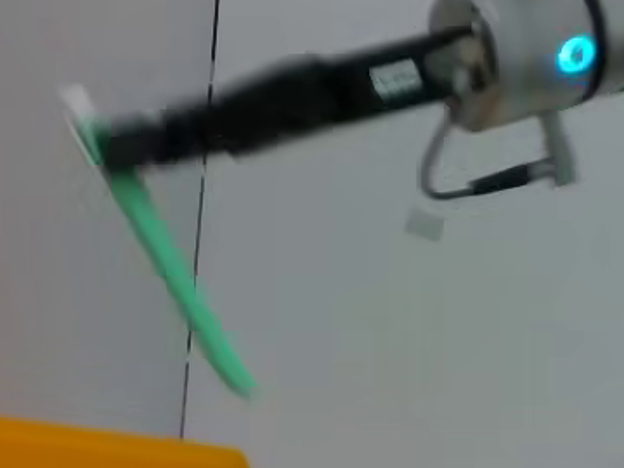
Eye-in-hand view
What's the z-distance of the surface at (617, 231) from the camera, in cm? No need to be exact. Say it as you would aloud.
Seventy-seven centimetres
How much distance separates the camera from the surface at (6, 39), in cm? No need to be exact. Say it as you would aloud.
Sixty-six centimetres
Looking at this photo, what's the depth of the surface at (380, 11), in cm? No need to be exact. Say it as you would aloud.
Eighty-five centimetres
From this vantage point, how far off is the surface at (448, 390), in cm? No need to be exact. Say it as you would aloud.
Seventy-nine centimetres
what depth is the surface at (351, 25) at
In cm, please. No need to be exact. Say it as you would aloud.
Eighty-five centimetres
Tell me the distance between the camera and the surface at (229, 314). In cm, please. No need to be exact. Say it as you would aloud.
Eighty-six centimetres
